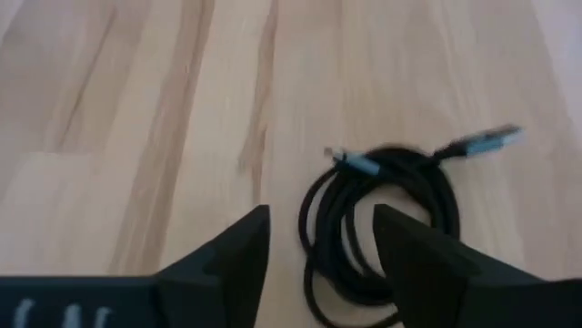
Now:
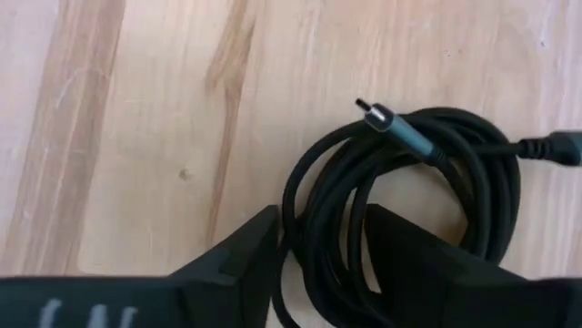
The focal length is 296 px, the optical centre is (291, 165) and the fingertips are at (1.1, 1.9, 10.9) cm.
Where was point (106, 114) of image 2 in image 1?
[175, 193]
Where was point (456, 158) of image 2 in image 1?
[406, 177]
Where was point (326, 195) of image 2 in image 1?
[326, 215]
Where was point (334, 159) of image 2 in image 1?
[326, 192]
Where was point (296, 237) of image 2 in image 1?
[315, 259]
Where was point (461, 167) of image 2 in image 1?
[410, 181]
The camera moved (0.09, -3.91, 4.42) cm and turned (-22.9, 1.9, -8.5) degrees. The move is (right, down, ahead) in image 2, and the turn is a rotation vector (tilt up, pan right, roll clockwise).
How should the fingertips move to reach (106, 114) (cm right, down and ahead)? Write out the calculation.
Match in image 1: (175, 193)
Lens distortion: small
Corrected for the turn = (175, 193) rotated by (22.9, -1.9, 8.5) degrees = (163, 52)
Shift in y = 52 - 114 = -62 px
Pixels from centre = 52 - 165 = -113 px
Depth = (focal length * move down - pixels from centre * move ahead) / shift = (296 * (-3.91) - (-113) * 4.42) / (-62) = (-1157.36 - (-499.46)) / (-62) = -657.9 / (-62) = 10.6 cm
Right of the camera = (x - centre x) * depth / focal length = (106 - 291) * 10.6 / 296 = -6.6 cm
Down from the camera = (y - centre y) * depth / focal length = (114 - 165) * 10.6 / 296 = -1.8 cm
From the fingertips = (right, down, depth) - fingertips = (-6.6, -1.8, 10.6) - (1.1, 1.9, 10.9) = (-7.7, -3.7, -0.3) cm
Would the fingertips close on that exact spot? no
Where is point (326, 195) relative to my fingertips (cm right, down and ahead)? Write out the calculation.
Match in image 1: (326, 215)
Lens distortion: small
Corrected for the turn = (326, 215) rotated by (22.9, -1.9, 8.5) degrees = (317, 99)
Shift in y = 99 - 195 = -96 px
Pixels from centre = 99 - 165 = -66 px
Depth = (focal length * move down - pixels from centre * move ahead) / shift = (296 * (-3.91) - (-66) * 4.42) / (-96) = (-1157.36 - (-291.72)) / (-96) = -865.64 / (-96) = 9.0 cm
Right of the camera = (x - centre x) * depth / focal length = (326 - 291) * 9.0 / 296 = 1.1 cm
Down from the camera = (y - centre y) * depth / focal length = (195 - 165) * 9.0 / 296 = 0.9 cm
From the fingertips = (right, down, depth) - fingertips = (1.1, 0.9, 9.0) - (1.1, 1.9, 10.9) = (0.0, -1.0, -1.9) cm
Would the fingertips close on that exact spot? maybe
